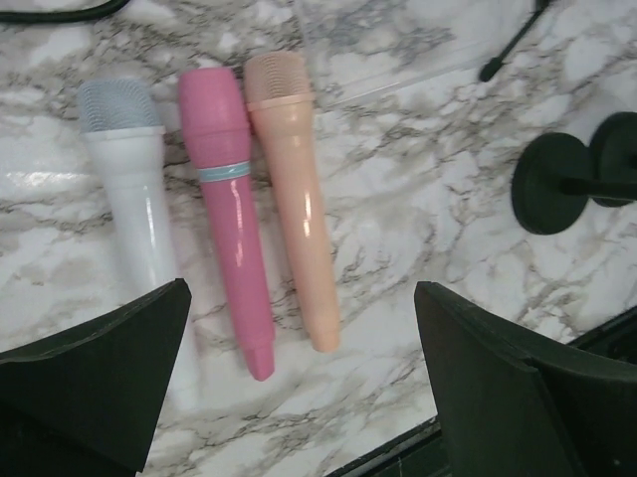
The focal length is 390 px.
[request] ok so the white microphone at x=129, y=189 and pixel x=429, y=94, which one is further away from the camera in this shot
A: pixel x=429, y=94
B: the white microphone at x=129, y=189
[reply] A
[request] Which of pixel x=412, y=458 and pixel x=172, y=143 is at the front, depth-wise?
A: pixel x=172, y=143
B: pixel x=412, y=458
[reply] A
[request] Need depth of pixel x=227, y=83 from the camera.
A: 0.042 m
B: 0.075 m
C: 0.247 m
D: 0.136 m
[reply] C
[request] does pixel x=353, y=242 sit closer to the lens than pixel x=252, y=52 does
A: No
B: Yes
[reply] A
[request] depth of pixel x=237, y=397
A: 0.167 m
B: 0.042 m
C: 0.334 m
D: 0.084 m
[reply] C
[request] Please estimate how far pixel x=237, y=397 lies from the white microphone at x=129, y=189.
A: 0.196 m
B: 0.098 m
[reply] A
